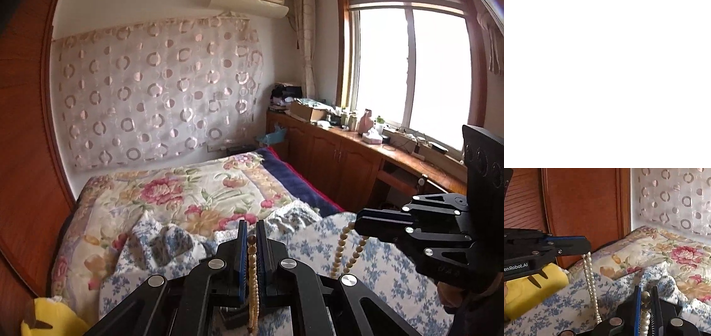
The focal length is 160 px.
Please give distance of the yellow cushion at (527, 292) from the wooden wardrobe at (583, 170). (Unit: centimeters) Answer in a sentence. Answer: Measured in 3D, the distance from the yellow cushion at (527, 292) to the wooden wardrobe at (583, 170) is 87.3 cm.
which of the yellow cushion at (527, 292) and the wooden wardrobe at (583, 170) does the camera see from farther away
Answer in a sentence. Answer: Given the yellow cushion at (527, 292) and the wooden wardrobe at (583, 170), the farther one from the lens is the wooden wardrobe.
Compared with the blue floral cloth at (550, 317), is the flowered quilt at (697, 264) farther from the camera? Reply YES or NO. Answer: YES
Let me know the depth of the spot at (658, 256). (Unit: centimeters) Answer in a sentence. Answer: The range from the camera to the spot at (658, 256) is 116.2 cm.
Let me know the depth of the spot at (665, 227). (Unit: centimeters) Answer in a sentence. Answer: The distance from the camera to the spot at (665, 227) is 218.6 cm.
